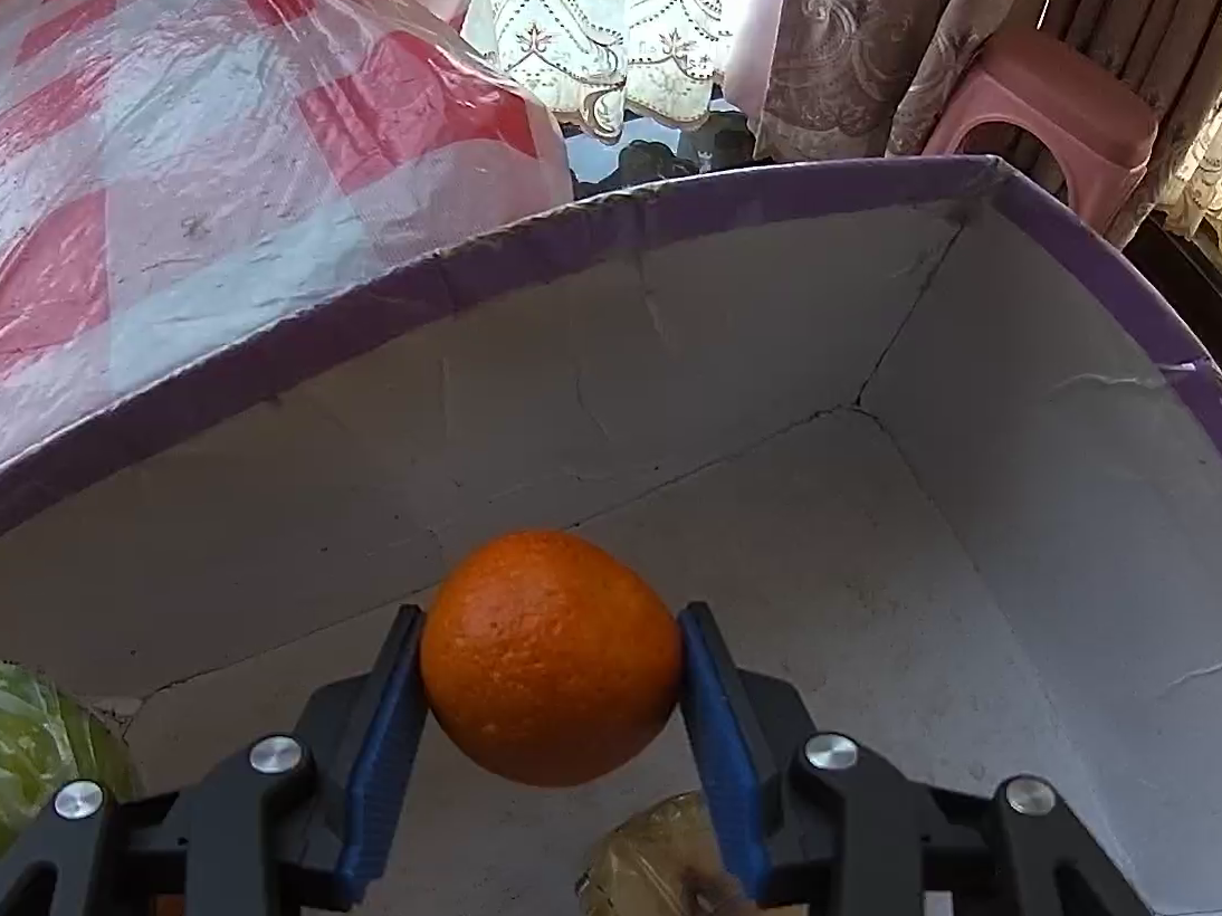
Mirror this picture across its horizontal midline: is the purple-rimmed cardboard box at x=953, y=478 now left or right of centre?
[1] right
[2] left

[1] right

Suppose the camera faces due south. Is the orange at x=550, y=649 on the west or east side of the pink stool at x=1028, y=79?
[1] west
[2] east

[2] east

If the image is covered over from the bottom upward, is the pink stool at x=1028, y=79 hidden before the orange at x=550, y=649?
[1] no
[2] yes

[1] no

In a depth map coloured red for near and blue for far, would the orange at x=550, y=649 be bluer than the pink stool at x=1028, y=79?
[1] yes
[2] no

[2] no

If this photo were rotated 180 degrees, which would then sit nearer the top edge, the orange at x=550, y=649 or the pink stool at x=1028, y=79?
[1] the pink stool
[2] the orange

[2] the orange

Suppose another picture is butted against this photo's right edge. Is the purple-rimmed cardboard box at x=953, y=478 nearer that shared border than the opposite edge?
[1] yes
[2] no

[1] yes

